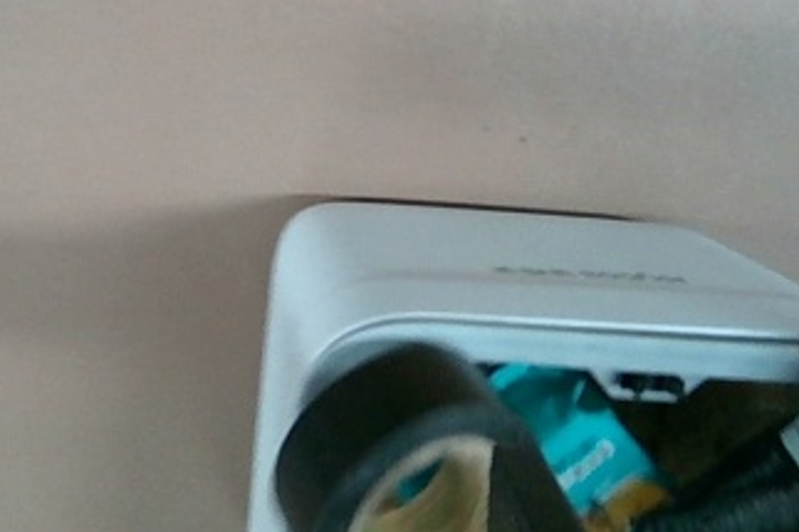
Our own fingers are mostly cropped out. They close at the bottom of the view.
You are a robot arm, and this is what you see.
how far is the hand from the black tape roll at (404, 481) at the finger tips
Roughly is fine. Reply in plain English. The gap from the gripper tips to the black tape roll at (404, 481) is around 4 centimeters.
